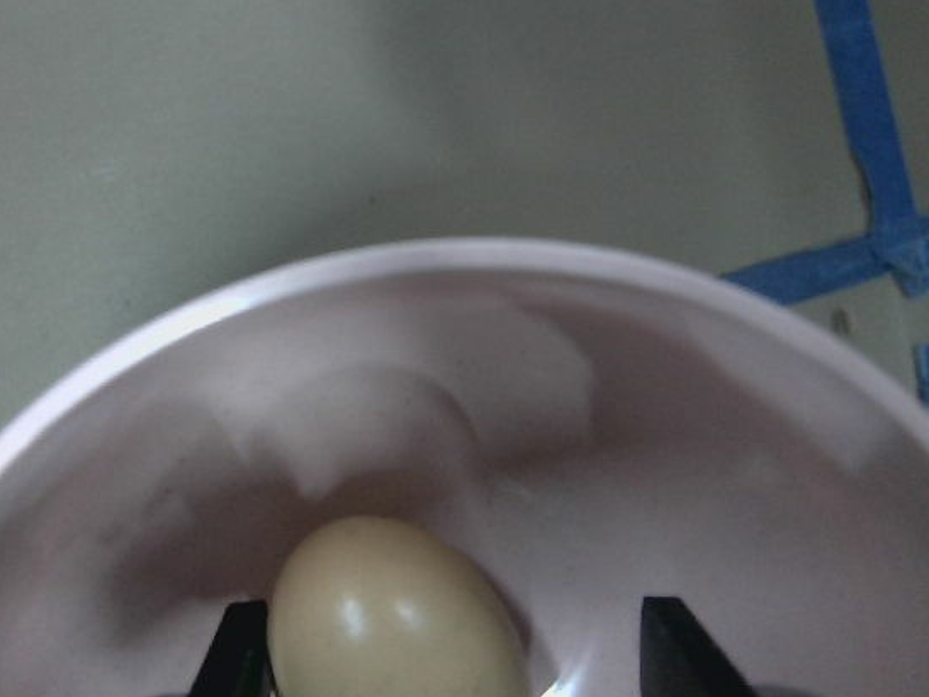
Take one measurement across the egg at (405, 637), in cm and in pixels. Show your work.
True size ~ 4.4 cm
Endpoints: (269, 637), (517, 637)
Size in pixels = 517 - 269 = 248 px
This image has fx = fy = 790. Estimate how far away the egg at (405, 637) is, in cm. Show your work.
Distance = focal length * true size / size in pixels = 790 * 4.4 / 248 = 14.0 cm
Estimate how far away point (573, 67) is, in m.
0.150
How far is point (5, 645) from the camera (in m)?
0.160
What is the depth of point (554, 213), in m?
0.154
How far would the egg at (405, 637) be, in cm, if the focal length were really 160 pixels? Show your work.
Distance = focal length * true size / size in pixels = 160 * 4.4 / 248 = 2.8 cm
